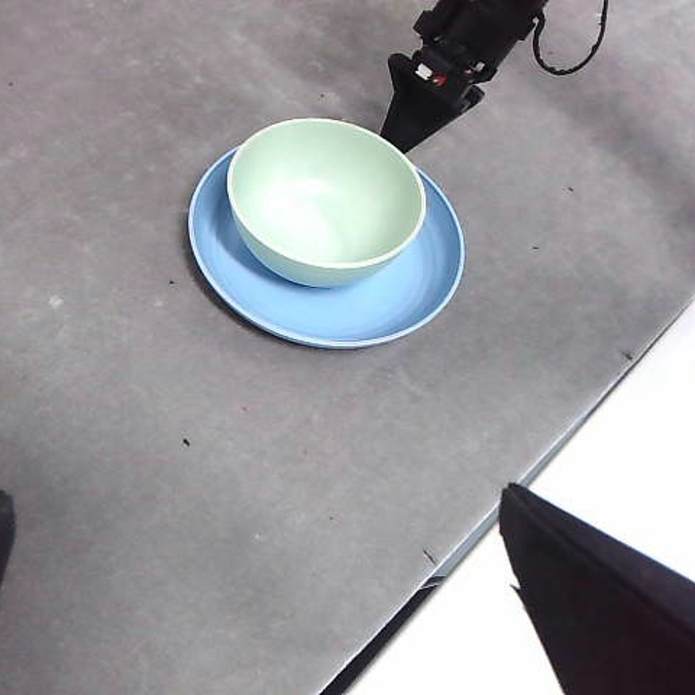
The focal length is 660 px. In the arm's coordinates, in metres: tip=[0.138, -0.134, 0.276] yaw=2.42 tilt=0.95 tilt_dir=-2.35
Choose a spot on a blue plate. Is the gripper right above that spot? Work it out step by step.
Blue plate: at (382, 307)
Going straight down, the gripper lands at: (228, 689)
Error right in the picture ≈ 0.103 m
Error up in the picture ≈ 0.236 m
Picture right, in the arm's axes = (cos(yaw), sin(yaw)) = (cos(2.42), sin(2.42)) = (-0.751, 0.661)
Picture up, in the arm's axes = (-sin(yaw), cos(yaw)) = (-0.661, -0.751)
Move = error right × picture right + error up × picture up = 0.103 × (-0.751, 0.661) + 0.236 × (-0.661, -0.751) = (-0.233, -0.109) m
Goal = tip + move = (0.138, -0.134) + (-0.233, -0.109) = (-0.095, -0.243) m
Length of the move = √((-0.233)² + (-0.109)²) = 0.257 m
Lined up (within 0.02 m)? 0.257 ≥ 0.02, so no
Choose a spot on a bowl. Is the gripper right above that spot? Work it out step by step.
Bowl: at (327, 199)
Going straight down, the gripper lands at: (228, 689)
Error right in the picture ≈ 0.070 m
Error up in the picture ≈ 0.336 m
Picture right, in the arm's axes = (cos(yaw), sin(yaw)) = (cos(2.42), sin(2.42)) = (-0.751, 0.661)
Picture up, in the arm's axes = (-sin(yaw), cos(yaw)) = (-0.661, -0.751)
Move = error right × picture right + error up × picture up = 0.070 × (-0.751, 0.661) + 0.336 × (-0.661, -0.751) = (-0.275, -0.206) m
Goal = tip + move = (0.138, -0.134) + (-0.275, -0.206) = (-0.137, -0.340) m
Length of the move = √((-0.275)² + (-0.206)²) = 0.344 m
Lined up (within 0.02 m)? 0.344 ≥ 0.02, so no
